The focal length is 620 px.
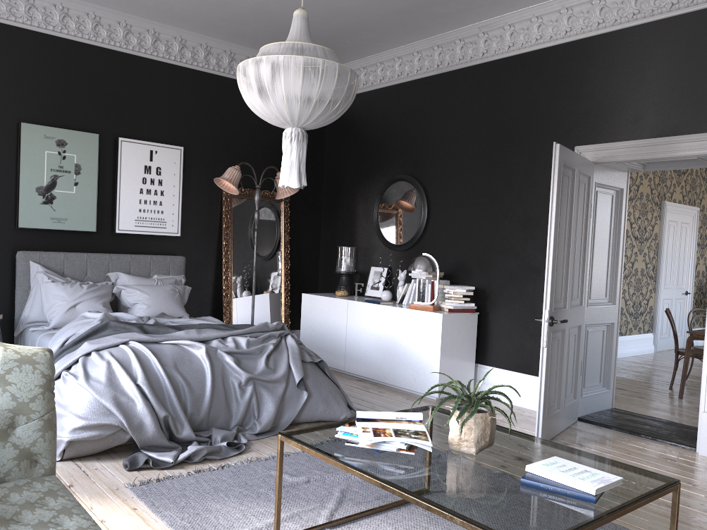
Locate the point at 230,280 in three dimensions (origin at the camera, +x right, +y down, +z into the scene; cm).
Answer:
(-152, 20, 776)

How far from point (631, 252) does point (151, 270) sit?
7.22 metres

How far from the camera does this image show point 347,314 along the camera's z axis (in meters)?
7.29

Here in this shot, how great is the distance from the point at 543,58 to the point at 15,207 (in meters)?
5.46

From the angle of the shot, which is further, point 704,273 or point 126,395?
point 704,273

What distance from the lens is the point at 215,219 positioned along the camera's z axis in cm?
775

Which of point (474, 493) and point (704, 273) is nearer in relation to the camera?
point (474, 493)

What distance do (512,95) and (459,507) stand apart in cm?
504

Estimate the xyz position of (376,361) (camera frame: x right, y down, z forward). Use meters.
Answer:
(0.26, 1.07, 6.89)

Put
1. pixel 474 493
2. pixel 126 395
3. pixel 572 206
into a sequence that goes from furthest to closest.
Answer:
pixel 572 206 → pixel 126 395 → pixel 474 493

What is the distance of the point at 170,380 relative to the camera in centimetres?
453

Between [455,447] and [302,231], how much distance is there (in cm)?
600

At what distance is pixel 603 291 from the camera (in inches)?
238

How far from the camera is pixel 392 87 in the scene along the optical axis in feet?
25.4

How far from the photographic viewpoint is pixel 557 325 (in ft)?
16.6

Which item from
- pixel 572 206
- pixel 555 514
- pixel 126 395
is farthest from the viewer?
pixel 572 206

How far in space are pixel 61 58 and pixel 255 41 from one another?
7.17ft

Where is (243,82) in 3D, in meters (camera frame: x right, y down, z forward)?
(-0.68, -1.12, 3.88)

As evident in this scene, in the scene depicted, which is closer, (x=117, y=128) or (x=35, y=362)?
(x=35, y=362)

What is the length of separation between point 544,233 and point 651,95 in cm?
151

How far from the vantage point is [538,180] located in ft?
20.1

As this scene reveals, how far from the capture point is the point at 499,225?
647cm

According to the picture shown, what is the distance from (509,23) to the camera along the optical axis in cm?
633
